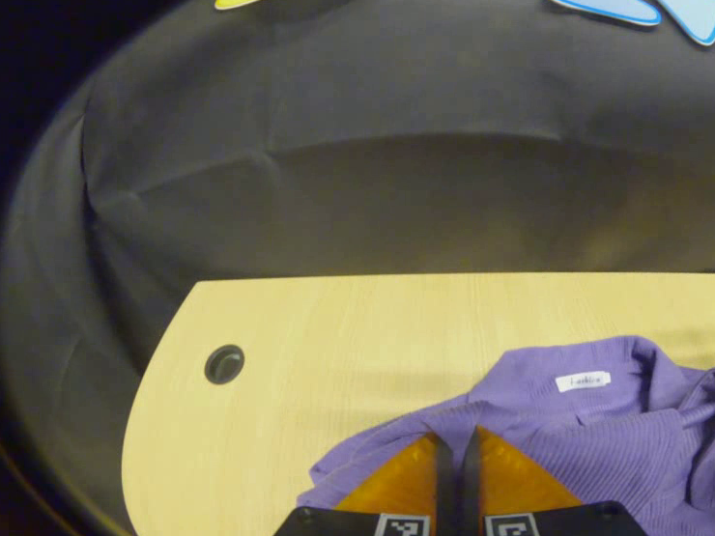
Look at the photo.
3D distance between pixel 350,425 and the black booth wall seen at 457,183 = 0.288 metres
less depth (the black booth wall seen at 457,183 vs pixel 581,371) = pixel 581,371
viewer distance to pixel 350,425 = 0.241 metres
